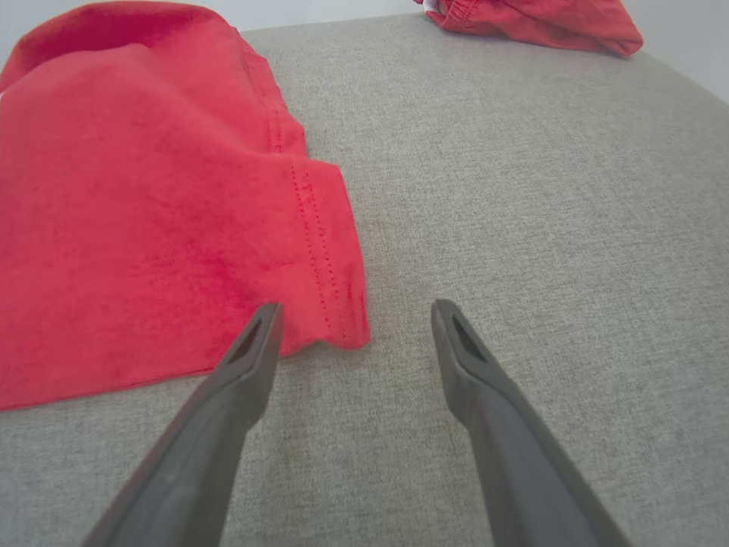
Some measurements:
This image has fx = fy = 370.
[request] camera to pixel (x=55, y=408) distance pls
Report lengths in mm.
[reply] ~126 millimetres
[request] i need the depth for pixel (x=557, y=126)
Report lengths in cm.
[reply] ~21.7 centimetres
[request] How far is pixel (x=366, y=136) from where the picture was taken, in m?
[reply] ~0.212 metres
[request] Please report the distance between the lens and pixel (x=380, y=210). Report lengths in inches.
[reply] ~6.8 inches
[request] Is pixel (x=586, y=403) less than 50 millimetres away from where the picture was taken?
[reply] no
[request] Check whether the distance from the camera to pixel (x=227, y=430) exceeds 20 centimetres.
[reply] no
